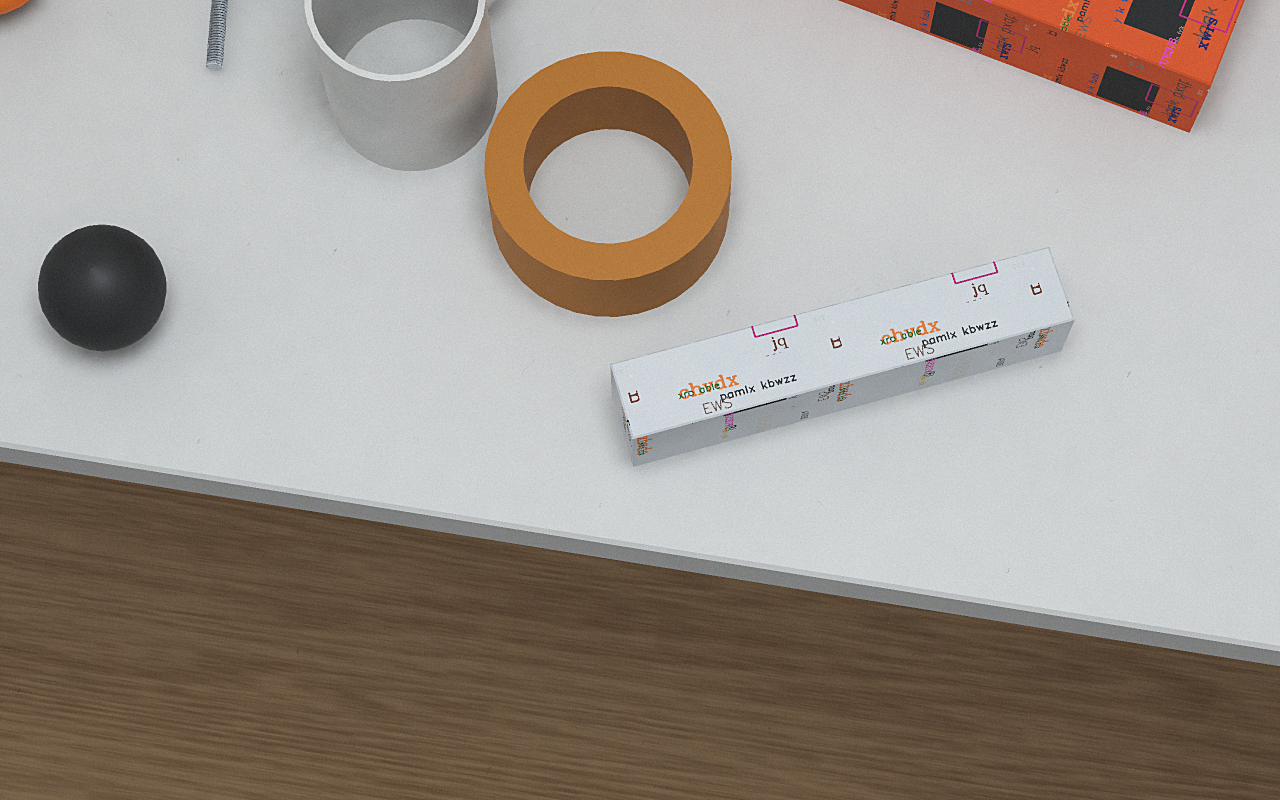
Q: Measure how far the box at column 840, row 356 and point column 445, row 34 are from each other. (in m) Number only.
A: 0.25
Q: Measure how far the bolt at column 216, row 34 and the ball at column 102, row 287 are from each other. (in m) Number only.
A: 0.15
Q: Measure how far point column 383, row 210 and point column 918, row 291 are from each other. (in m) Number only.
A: 0.25
